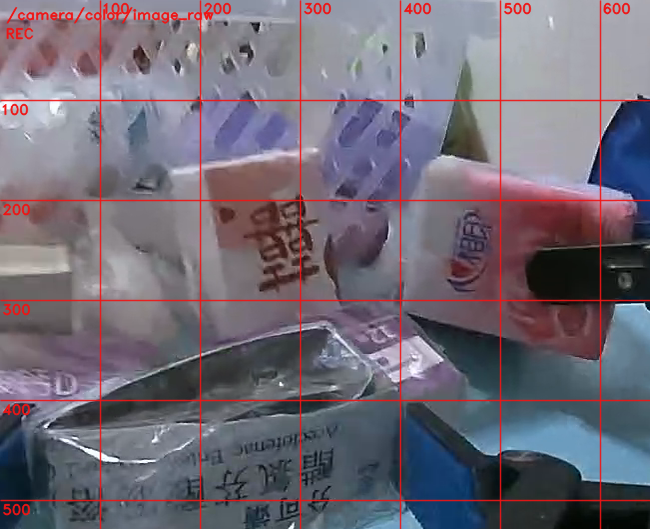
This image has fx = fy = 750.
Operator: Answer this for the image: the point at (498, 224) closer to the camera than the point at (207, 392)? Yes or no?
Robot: no
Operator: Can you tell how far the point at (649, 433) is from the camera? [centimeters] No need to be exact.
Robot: 24 centimetres
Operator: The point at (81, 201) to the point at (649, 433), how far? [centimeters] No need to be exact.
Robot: 22 centimetres
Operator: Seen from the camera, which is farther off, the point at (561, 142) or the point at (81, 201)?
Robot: the point at (561, 142)
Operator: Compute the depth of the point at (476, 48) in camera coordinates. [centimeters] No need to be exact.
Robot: 113 centimetres
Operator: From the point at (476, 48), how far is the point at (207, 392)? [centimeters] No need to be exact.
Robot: 109 centimetres
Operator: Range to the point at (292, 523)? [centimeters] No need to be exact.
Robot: 14 centimetres
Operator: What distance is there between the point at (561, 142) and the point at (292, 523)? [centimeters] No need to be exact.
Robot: 95 centimetres
